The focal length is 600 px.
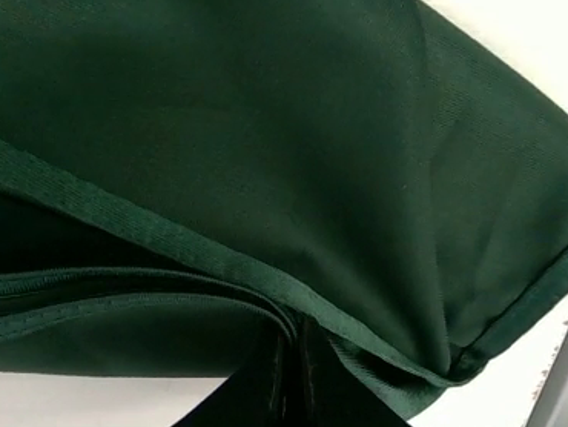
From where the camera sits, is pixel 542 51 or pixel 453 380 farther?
pixel 453 380

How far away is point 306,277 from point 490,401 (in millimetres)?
97

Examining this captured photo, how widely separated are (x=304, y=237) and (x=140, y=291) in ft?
0.136

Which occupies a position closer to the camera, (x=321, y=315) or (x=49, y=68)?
(x=49, y=68)

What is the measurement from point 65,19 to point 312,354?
81 millimetres

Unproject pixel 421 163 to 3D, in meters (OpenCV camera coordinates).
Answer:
(0.033, -0.012, 0.143)

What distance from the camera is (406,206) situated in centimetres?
14.5

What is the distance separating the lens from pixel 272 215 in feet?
0.480

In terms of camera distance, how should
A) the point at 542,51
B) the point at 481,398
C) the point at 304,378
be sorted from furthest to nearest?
the point at 481,398 → the point at 542,51 → the point at 304,378

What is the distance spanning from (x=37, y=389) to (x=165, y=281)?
5.8 centimetres

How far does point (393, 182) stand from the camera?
14.2cm

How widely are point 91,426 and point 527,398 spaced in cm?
14.7

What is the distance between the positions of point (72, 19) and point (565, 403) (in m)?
0.199

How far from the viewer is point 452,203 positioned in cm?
15.3

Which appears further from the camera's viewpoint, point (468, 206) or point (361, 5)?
point (468, 206)

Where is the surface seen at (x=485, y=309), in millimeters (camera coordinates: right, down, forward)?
(58, 28, 171)

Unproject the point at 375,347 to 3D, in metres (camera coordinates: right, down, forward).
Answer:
(0.025, 0.036, 0.161)

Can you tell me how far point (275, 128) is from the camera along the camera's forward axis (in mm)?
138

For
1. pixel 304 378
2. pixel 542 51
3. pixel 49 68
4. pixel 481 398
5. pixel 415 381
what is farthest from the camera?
pixel 481 398

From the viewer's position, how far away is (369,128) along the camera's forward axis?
0.136 meters

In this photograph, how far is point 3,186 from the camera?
133 millimetres

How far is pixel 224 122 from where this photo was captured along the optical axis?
5.35 inches

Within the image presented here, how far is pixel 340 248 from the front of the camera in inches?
5.98
